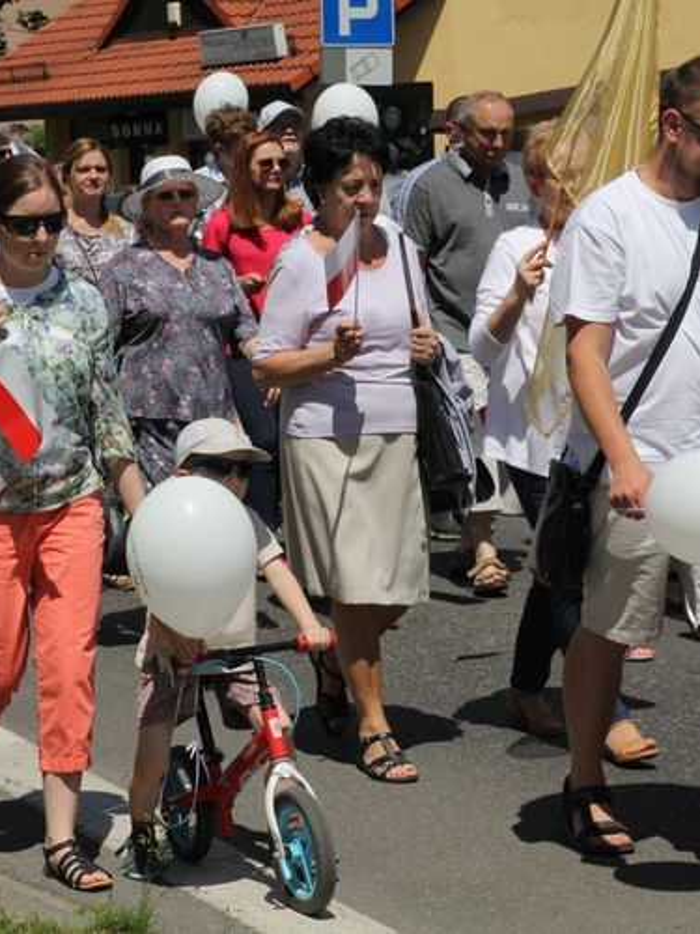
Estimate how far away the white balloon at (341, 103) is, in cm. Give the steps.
Opposite edges: (310, 118), (379, 115)
Actual size ≈ 36.5 cm
Size in the image = √((379 - 310)² + (118 - 115)²) = 69 px
Focal length ≈ 2190 px
Depth = focal length × actual size / size in the image = 2190 × 36.5 / 69 = 1158.5 cm
